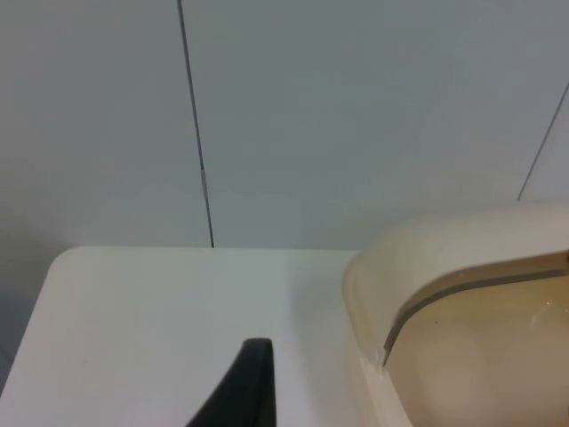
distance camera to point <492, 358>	25.3 in
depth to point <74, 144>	24.8 in
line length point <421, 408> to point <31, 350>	17.7 in
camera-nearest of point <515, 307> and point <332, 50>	point <332, 50>
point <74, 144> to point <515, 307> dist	22.0 in
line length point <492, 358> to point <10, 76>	24.1 in
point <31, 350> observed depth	25.3 in
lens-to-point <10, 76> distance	22.2 in
